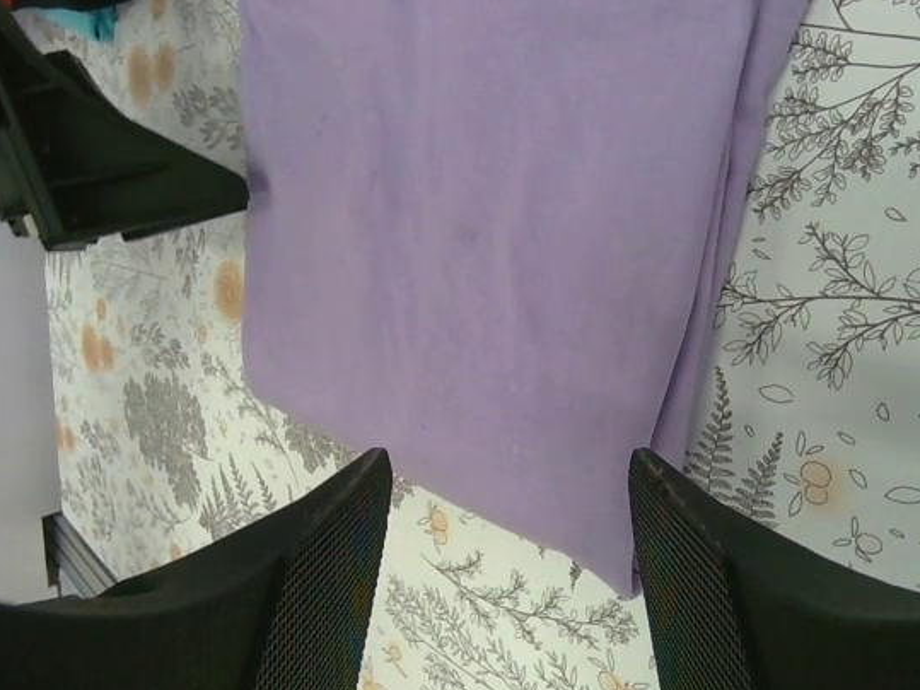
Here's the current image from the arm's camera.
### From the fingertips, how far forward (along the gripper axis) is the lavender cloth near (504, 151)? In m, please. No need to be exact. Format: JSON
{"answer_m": 0.14}

